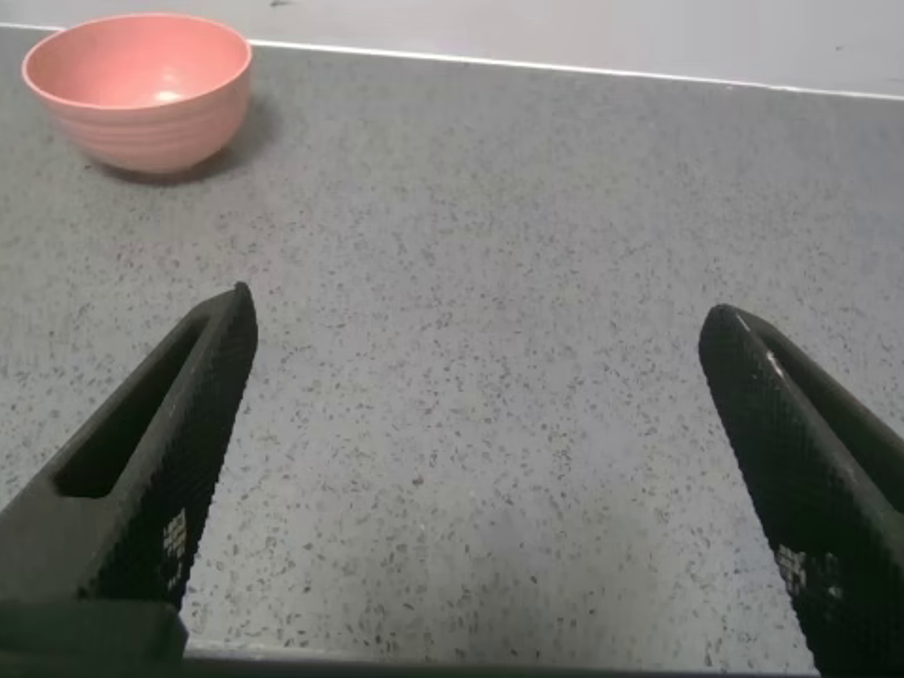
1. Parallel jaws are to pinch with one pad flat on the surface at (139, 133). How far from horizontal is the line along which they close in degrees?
14°.
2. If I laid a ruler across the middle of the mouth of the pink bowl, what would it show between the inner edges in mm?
133 mm.
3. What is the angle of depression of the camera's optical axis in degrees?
46°.
